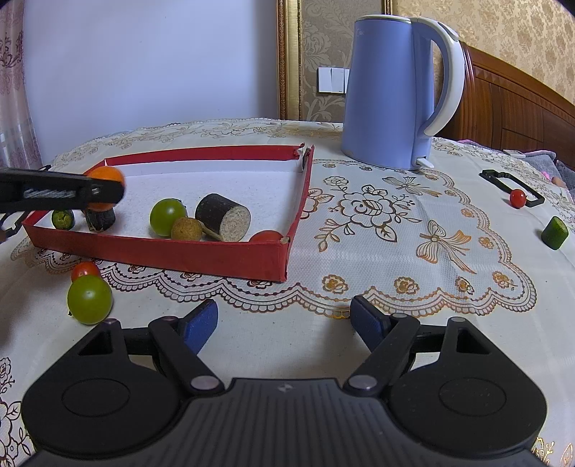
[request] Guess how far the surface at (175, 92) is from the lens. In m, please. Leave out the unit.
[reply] 0.828
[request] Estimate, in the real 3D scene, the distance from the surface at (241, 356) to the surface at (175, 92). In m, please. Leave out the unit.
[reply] 0.997
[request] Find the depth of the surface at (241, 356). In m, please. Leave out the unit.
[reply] 0.137
